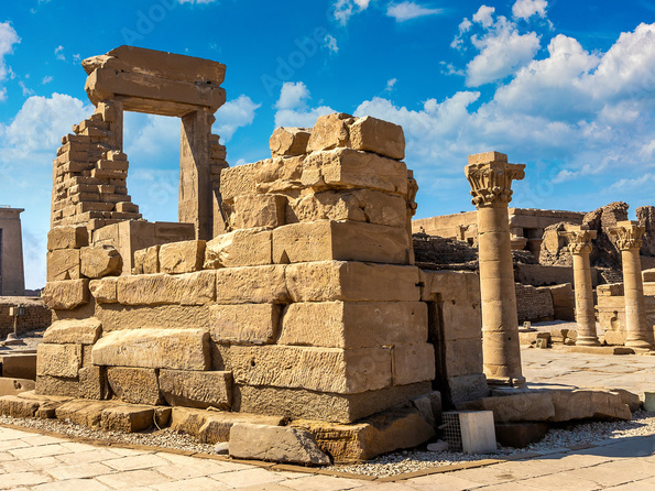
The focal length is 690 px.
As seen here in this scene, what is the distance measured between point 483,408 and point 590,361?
33.7ft

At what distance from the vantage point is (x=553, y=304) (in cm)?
2958

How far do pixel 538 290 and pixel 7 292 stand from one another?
34018 mm

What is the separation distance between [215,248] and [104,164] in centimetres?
976

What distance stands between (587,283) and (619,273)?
648 inches

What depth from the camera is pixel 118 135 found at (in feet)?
55.2

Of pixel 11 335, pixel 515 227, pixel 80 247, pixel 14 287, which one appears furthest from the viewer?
pixel 14 287

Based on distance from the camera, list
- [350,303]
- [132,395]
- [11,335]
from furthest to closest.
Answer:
1. [11,335]
2. [132,395]
3. [350,303]

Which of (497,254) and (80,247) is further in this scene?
(497,254)

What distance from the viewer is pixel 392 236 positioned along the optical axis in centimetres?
684

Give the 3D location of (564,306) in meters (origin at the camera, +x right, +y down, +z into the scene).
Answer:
(9.62, 2.46, 29.80)

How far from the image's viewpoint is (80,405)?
7792mm

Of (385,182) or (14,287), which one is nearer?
(385,182)

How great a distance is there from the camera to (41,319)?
24601 millimetres

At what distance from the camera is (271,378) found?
649 cm

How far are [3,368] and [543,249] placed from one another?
28.7 m

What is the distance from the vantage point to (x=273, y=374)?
6465mm

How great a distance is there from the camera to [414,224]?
37261 millimetres

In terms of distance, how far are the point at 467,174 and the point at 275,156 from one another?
5.42 m

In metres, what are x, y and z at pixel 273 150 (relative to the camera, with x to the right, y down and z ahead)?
(-0.59, -1.03, 7.38)

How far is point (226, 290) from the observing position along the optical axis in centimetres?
694

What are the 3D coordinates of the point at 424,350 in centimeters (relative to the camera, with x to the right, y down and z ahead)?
(93, 102, 694)

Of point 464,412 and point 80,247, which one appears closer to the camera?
point 464,412
